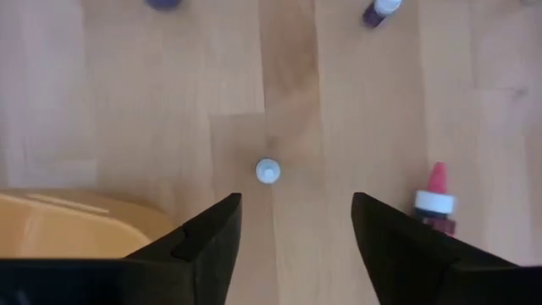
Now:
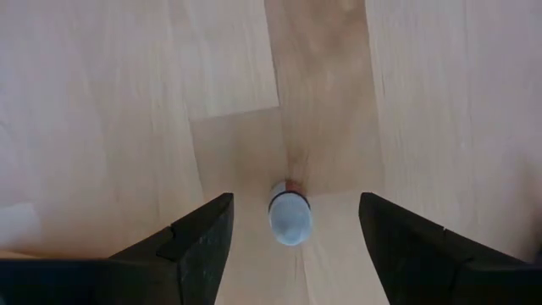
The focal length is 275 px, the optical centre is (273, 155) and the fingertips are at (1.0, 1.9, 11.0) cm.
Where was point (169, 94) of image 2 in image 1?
[198, 98]
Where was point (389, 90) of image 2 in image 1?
[329, 110]
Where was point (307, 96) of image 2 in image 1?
[282, 109]
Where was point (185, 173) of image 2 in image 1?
[202, 148]
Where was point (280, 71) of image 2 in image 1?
[267, 92]
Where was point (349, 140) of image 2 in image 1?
[304, 136]
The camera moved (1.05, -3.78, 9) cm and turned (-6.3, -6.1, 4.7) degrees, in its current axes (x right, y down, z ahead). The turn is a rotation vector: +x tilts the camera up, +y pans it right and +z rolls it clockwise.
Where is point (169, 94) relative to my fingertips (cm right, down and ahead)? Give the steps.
Same point in image 1: (198, 98)
Lens distortion: small
With the camera's turn undone = (198, 98) rotated by (6.3, 6.1, -4.7) degrees = (221, 73)
Shift in x = 221 − 169 = 52 px
Pixels from centre = 221 − 273 = -52 px
Depth = (focal length × move right − pixels from centre × move ahead) ÷ shift = (275 × 1.05 − (-52) × 9) ÷ 52 = (288.75 − (-468)) ÷ 52 = 756.75 ÷ 52 = 14.6 cm
Right of the camera = (x − centre x) × depth ÷ focal length = (169 − 273) × 14.6 ÷ 275 = -5.5 cm
Down from the camera = (y − centre y) × depth ÷ focal length = (94 − 155) × 14.6 ÷ 275 = -3.2 cm
Offset = (right, down, depth) − fingertips = (-5.5, -3.2, 14.6) − (1.0, 1.9, 11.0) = (-6.5, -5.1, 3.6) cm
Between the fingers? no
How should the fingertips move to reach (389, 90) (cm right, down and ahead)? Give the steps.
Same point in image 1: (329, 110)
Lens distortion: small
With the camera's turn undone = (329, 110) rotated by (6.3, 6.1, -4.7) degrees = (357, 71)
Shift in x = 357 − 389 = -32 px
Pixels from centre = 357 − 273 = 84 px
Depth = (focal length × move right − pixels from centre × move ahead) ÷ shift = (275 × 1.05 − 84 × 9) ÷ (-32) = (288.75 − 756) ÷ (-32) = -467.25 ÷ (-32) = 14.6 cm
Right of the camera = (x − centre x) × depth ÷ focal length = (389 − 273) × 14.6 ÷ 275 = 6.2 cm
Down from the camera = (y − centre y) × depth ÷ focal length = (90 − 155) × 14.6 ÷ 275 = -3.5 cm
Offset = (right, down, depth) − fingertips = (6.2, -3.5, 14.6) − (1.0, 1.9, 11.0) = (5.2, -5.4, 3.6) cm
Between the fingers? no
